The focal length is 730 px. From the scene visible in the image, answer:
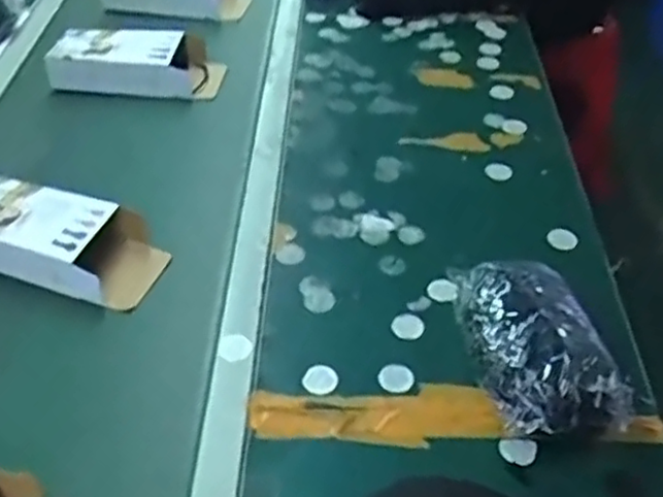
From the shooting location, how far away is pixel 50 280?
806mm

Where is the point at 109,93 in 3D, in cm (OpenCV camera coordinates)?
(-34.3, -24.0, 112.9)

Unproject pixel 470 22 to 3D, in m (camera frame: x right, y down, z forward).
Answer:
(0.243, -0.395, 1.265)

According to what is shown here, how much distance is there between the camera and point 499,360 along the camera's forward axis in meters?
0.68

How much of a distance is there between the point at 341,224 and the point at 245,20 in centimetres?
54.6

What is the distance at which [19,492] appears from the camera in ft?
2.06

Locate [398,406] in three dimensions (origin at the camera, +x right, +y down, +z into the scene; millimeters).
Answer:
(64, 152, 695)

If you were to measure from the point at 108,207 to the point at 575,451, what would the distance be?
0.56 m

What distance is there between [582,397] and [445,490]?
6.46 inches

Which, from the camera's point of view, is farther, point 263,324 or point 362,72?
point 362,72

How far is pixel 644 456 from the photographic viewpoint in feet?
2.25

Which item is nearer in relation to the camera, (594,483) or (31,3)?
(594,483)

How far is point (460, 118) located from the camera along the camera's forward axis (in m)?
1.06

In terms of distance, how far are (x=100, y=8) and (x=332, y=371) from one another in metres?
0.90

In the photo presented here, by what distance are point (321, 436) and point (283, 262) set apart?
22.5cm

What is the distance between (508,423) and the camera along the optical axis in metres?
0.65

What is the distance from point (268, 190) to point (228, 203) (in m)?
0.07

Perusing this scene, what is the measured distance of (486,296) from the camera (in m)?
0.74

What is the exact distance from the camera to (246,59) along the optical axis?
116.6 centimetres

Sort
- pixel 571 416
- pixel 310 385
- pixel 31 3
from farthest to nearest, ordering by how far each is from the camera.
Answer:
pixel 31 3, pixel 310 385, pixel 571 416

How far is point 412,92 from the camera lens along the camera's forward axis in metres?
1.11

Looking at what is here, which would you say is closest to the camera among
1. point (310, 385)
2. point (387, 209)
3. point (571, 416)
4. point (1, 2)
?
point (571, 416)

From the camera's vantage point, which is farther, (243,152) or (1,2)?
(1,2)
